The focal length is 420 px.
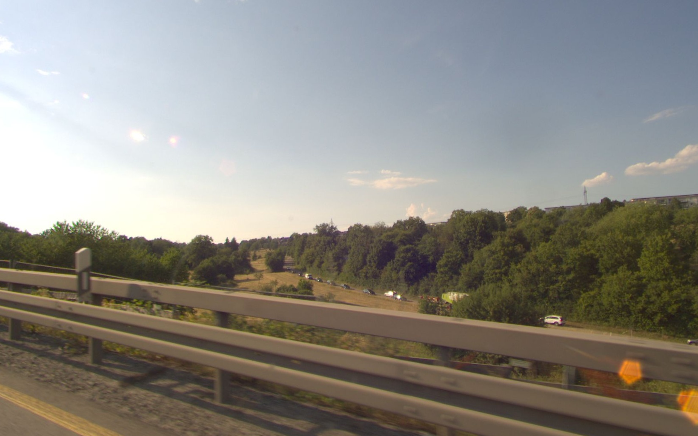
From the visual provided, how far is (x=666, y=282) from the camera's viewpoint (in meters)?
73.7

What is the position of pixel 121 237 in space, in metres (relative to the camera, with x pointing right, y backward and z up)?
(-32.43, -58.16, -2.74)

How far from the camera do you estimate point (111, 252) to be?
52223 mm

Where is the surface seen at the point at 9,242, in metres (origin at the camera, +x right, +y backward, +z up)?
(-38.96, -46.32, -2.68)

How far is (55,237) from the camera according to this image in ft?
162

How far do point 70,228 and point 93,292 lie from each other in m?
59.8

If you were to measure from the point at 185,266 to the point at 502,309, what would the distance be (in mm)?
40241

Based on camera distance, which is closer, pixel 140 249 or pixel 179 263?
pixel 179 263

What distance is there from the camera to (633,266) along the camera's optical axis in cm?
8092

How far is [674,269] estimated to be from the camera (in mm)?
74079

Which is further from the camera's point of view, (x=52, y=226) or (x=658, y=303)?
(x=658, y=303)

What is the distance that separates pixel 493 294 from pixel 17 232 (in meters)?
53.3

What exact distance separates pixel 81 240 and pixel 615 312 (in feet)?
285

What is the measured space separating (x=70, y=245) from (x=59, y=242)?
1.65 metres

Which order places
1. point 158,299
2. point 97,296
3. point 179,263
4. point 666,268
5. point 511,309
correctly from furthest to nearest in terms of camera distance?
1. point 666,268
2. point 179,263
3. point 158,299
4. point 511,309
5. point 97,296

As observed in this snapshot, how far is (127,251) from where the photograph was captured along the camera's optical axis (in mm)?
57993

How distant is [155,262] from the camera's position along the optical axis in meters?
53.6

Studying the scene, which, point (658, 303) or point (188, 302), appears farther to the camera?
point (658, 303)

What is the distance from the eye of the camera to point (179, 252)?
5660 cm

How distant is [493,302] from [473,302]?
1963 mm

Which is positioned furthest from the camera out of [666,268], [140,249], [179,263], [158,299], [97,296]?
[666,268]

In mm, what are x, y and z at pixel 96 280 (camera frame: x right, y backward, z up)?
(-2792, -4506, -664)

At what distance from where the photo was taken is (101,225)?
57.1 meters
